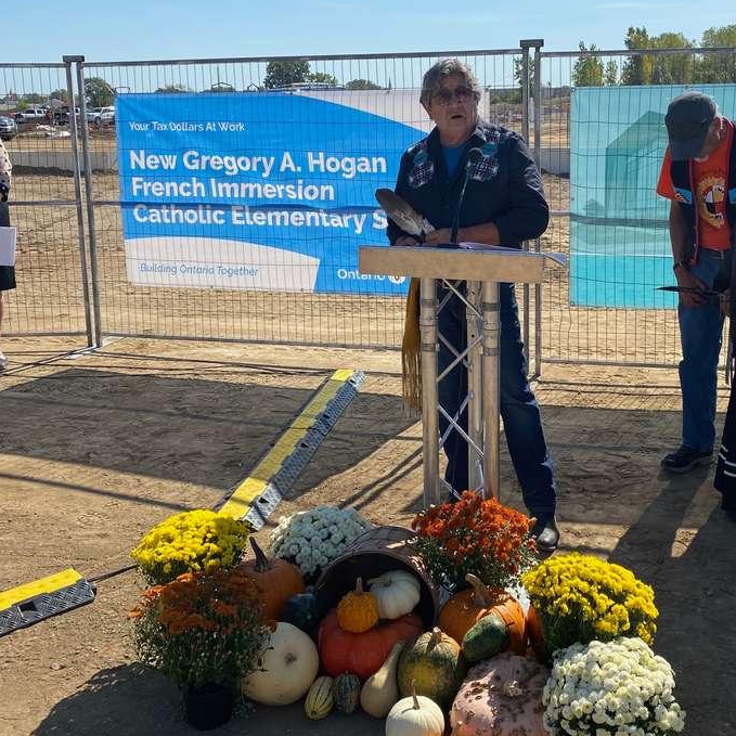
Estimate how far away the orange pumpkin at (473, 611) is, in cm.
318.0
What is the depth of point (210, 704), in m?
3.033
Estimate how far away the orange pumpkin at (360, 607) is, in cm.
316.4
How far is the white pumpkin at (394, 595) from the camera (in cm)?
326.0
